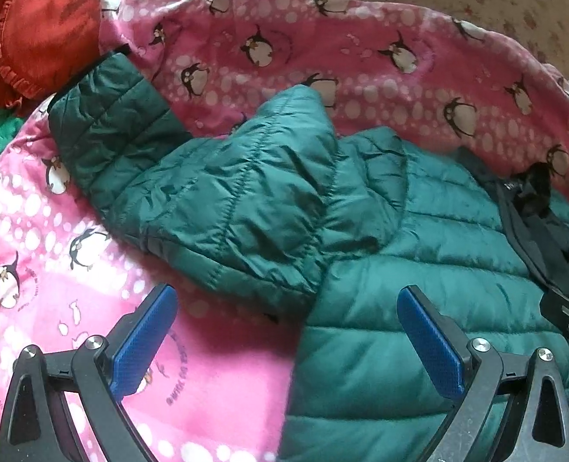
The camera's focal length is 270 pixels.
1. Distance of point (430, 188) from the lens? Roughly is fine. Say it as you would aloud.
Twenty-one centimetres.
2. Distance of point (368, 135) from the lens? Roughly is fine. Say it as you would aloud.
Twenty-four centimetres.
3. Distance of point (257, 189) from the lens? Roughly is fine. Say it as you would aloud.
Fourteen centimetres.
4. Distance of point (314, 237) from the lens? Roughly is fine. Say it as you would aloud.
Fifteen centimetres.
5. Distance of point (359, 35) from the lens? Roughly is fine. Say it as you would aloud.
Twenty-six centimetres.
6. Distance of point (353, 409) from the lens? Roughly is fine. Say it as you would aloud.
Ten centimetres.
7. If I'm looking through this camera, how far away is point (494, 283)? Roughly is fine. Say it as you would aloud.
Fifteen centimetres.
